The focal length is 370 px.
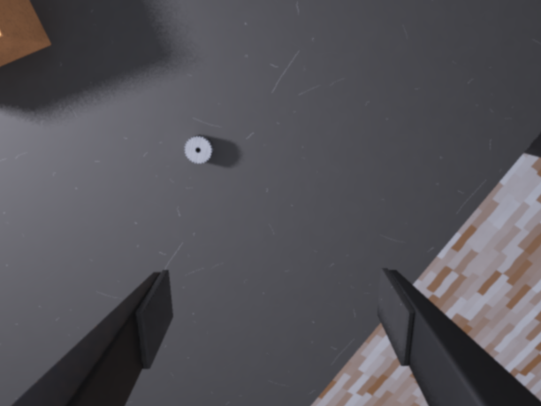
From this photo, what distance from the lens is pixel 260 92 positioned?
13.60 inches

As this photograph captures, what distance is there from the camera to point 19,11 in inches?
12.14

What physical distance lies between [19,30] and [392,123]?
330mm

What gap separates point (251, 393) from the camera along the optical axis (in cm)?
45.2

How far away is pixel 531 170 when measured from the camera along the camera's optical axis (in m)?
1.15

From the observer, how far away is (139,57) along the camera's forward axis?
33.9 centimetres

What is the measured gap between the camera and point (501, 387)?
6.4 centimetres

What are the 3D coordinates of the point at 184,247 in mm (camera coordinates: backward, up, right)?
(-395, -47, -92)

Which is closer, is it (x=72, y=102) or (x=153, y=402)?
(x=72, y=102)

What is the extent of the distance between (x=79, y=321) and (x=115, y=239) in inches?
4.58

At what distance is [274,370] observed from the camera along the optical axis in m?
0.44

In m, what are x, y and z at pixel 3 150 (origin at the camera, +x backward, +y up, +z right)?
(-0.369, 0.052, -0.264)

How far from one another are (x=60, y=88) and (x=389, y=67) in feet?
1.01

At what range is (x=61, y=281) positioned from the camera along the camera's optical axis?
16.21 inches

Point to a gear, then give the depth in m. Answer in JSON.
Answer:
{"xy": [195, 152], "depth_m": 0.351}

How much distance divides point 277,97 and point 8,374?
45.9 cm
